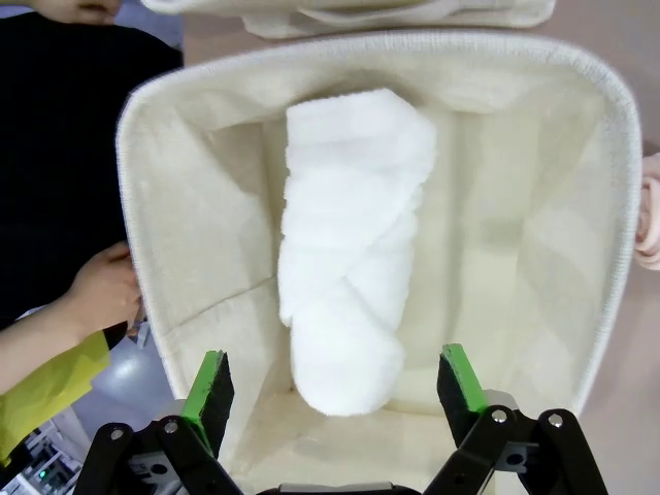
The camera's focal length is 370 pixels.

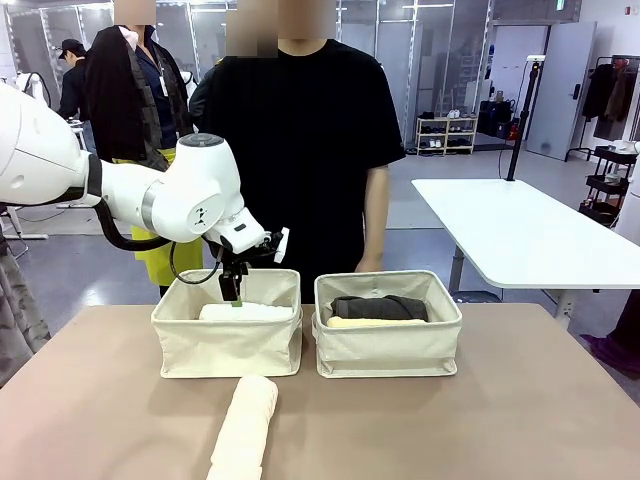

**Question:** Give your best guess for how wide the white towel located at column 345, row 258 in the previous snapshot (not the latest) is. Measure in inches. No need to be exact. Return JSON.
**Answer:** {"answer_in": 3}

